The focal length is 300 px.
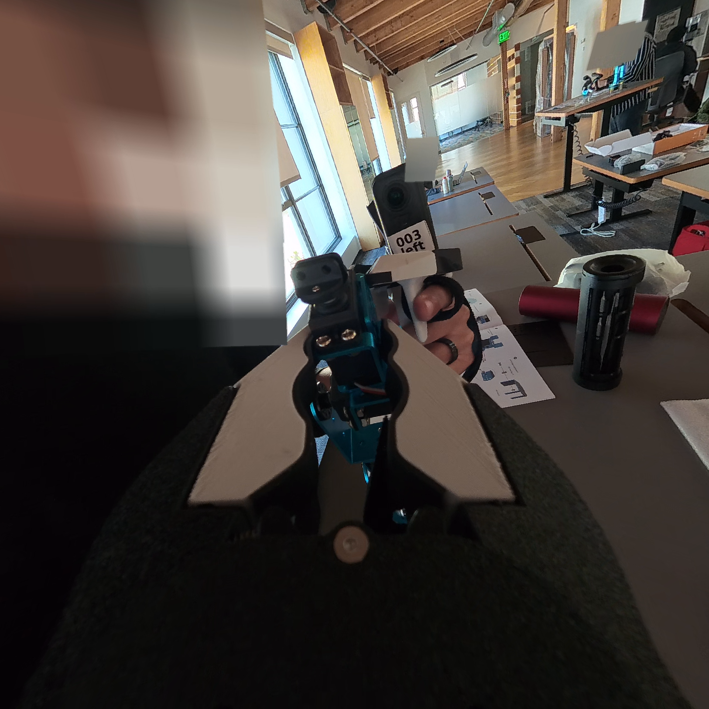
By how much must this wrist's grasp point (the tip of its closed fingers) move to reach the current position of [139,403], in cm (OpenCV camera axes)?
(-17.9, 5.6, 9.6)

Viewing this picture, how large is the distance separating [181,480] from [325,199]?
529.8cm

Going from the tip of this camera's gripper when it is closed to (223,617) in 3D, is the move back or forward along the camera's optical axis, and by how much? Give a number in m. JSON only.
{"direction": "back", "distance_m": 0.109}

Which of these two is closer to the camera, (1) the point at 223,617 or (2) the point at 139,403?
(1) the point at 223,617

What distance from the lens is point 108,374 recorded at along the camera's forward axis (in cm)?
23.2

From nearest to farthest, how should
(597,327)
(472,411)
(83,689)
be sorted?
(83,689) < (472,411) < (597,327)

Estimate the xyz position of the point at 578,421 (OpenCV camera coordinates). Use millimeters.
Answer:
(300, 90, 398)

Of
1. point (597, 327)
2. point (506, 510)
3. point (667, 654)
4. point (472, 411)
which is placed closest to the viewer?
point (506, 510)

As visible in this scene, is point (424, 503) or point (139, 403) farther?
point (139, 403)

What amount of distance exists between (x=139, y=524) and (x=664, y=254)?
77.2cm

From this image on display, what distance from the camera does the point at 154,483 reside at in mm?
65

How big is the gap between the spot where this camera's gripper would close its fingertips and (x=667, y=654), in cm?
35.3

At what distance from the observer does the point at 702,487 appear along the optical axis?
0.301m

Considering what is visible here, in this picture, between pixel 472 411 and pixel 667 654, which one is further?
pixel 667 654

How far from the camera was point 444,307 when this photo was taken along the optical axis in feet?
0.733

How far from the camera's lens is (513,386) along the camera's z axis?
479mm

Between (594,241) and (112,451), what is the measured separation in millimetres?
3840

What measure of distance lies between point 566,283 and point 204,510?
0.710 metres

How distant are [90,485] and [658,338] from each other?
2.342 ft

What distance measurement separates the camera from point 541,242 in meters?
1.575

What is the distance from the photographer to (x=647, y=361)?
1.429 ft

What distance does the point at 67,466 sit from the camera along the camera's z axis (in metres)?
0.202

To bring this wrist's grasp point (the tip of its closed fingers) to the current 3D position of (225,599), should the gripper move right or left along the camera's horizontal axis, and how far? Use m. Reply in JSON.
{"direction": "left", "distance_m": 0.019}

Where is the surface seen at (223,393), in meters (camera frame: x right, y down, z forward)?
(-0.040, 0.012, 0.090)

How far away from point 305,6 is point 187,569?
246.97 inches

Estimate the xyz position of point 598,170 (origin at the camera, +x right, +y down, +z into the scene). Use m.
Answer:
(1.983, -1.499, 2.422)

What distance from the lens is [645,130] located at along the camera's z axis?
14.889ft
